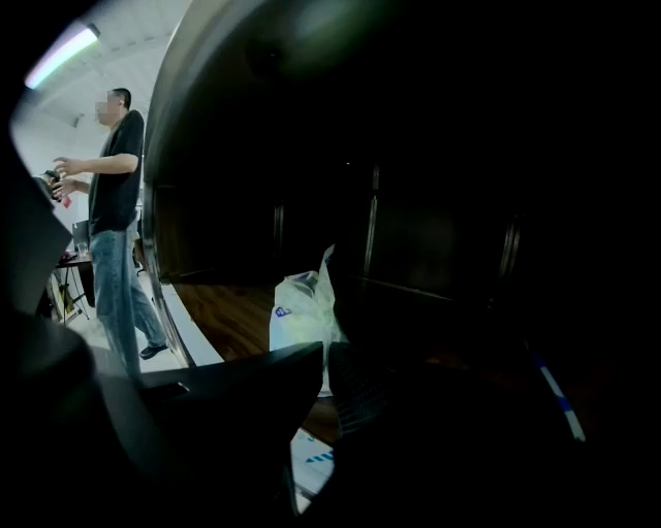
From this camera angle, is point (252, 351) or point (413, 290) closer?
point (252, 351)

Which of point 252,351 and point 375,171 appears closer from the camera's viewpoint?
point 252,351

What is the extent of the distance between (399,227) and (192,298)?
1.471 ft

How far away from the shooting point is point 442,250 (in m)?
0.297

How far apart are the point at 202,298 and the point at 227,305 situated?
0.058 meters

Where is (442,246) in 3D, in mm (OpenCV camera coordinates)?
(244, -35, 296)

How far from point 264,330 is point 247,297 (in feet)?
0.358

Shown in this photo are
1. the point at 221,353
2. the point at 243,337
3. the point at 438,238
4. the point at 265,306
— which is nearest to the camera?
the point at 221,353

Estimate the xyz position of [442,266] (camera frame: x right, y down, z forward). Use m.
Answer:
(0.248, 0.008, 0.302)

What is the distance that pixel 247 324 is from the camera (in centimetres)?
18.6

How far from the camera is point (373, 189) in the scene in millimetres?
358

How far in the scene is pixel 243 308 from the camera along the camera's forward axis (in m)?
0.222

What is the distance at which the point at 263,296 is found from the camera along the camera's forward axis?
0.273 m

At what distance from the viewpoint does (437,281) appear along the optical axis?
31.1 centimetres

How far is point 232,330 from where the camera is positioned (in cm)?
16.8

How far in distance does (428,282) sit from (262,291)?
0.362 m

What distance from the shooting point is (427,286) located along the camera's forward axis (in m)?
0.325

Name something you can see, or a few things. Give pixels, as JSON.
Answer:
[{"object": "white plastic bag", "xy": [301, 308]}]
